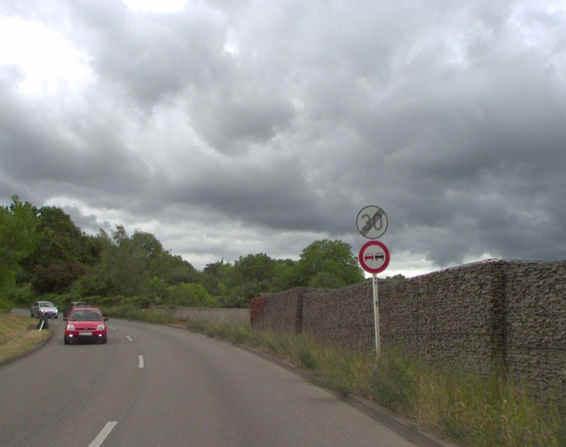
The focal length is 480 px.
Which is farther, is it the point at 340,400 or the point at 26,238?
the point at 26,238

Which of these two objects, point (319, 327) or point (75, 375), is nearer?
point (75, 375)

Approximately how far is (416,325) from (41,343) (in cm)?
1470

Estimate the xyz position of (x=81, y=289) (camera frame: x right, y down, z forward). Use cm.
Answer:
(-2452, 774, 5530)

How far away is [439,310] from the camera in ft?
26.5

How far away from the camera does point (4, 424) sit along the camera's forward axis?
5.79 m

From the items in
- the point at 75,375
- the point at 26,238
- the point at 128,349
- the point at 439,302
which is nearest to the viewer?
the point at 439,302

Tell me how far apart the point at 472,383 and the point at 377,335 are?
5.01 metres

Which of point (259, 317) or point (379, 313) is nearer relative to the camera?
point (379, 313)

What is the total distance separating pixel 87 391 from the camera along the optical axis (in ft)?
27.1

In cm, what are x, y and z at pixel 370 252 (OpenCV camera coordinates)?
(150, 54, 881)

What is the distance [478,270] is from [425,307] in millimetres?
1557

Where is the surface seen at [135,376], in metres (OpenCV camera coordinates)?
(-3.34, 3.37, 10.13)

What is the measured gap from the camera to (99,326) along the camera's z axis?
19.3 metres

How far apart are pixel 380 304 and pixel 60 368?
26.4 ft

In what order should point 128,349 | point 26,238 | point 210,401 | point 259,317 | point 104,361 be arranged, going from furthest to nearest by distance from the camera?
point 26,238 → point 259,317 → point 128,349 → point 104,361 → point 210,401

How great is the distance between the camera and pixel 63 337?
20943 mm

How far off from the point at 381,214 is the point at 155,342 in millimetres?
13450

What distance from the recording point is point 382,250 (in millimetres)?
8865

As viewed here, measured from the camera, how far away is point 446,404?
5.33 metres

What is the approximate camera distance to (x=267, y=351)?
1403 centimetres

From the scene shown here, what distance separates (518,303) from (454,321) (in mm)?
1183

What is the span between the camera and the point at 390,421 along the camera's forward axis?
588 centimetres
